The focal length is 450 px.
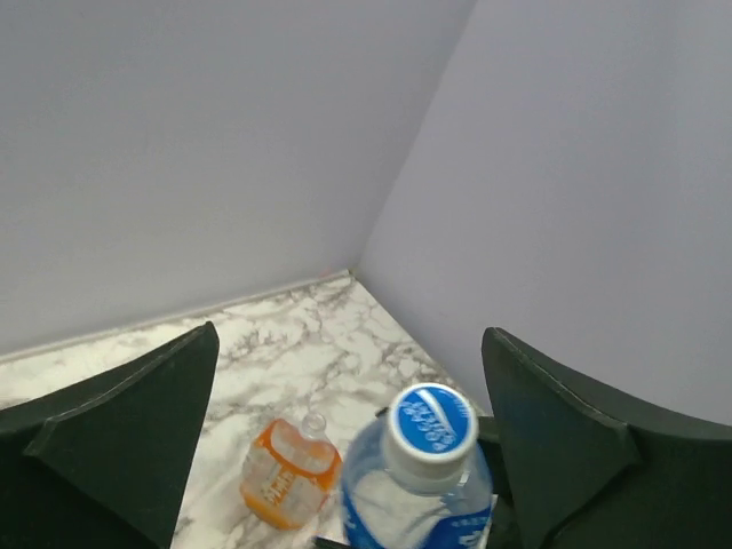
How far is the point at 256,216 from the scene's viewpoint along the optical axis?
2.577 ft

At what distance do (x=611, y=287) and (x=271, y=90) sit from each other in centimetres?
61.4

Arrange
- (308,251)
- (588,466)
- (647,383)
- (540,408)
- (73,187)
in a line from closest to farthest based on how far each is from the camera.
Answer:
1. (588,466)
2. (540,408)
3. (73,187)
4. (647,383)
5. (308,251)

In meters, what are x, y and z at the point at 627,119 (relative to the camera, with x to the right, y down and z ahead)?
(0.387, -0.242, 0.667)

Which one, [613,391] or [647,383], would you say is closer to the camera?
[613,391]

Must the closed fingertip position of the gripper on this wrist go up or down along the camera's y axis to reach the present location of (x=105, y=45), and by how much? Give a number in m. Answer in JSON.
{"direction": "up", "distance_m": 0.265}

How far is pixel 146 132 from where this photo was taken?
55.6 centimetres

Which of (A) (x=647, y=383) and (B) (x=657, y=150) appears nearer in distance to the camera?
(B) (x=657, y=150)

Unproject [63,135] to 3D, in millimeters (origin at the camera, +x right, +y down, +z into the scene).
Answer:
(-342, -161, 495)

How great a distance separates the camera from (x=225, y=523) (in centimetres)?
57.5

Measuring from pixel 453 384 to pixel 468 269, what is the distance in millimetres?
244

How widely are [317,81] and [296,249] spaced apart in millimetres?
354

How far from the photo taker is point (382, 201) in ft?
3.35

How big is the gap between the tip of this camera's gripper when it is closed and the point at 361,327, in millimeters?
820

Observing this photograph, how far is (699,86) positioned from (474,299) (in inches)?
19.63

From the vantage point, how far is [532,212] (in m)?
0.80

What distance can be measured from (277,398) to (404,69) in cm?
60.7

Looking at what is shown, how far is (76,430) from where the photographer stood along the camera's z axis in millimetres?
77

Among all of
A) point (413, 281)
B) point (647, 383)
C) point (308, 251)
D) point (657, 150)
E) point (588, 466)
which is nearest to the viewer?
point (588, 466)

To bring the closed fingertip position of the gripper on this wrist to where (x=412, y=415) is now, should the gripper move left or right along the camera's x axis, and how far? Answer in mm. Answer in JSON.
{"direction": "right", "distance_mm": 21}

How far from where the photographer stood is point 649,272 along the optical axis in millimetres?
689

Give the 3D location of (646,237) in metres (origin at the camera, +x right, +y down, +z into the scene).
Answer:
(0.425, -0.066, 0.682)

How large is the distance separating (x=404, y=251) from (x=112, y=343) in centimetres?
60.6

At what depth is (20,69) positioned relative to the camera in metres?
0.43

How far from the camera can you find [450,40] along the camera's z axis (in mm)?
807

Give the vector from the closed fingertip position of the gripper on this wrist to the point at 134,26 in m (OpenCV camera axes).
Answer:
(-0.244, -0.289, 0.323)

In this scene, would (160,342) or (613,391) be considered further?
(160,342)
